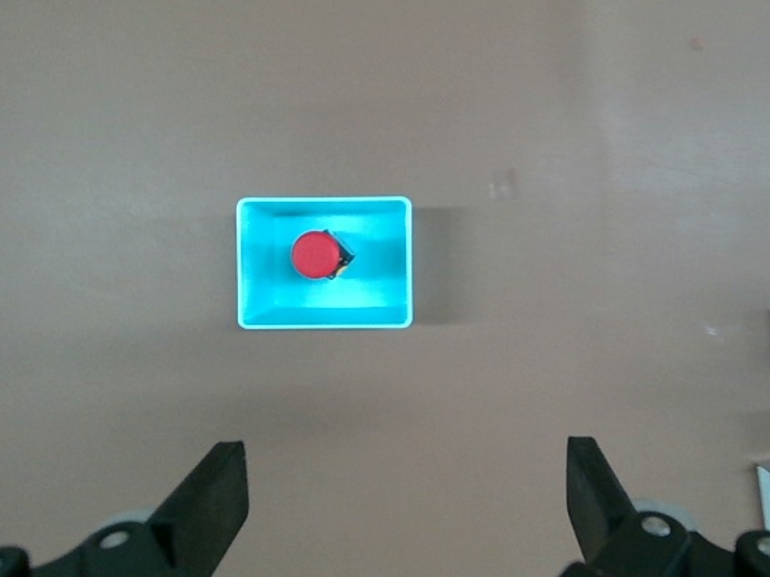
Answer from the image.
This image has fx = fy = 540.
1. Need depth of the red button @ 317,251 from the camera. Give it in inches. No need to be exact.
The camera is 17 in from the red button @ 317,251.
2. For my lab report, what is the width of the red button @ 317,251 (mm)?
Probably around 39 mm.
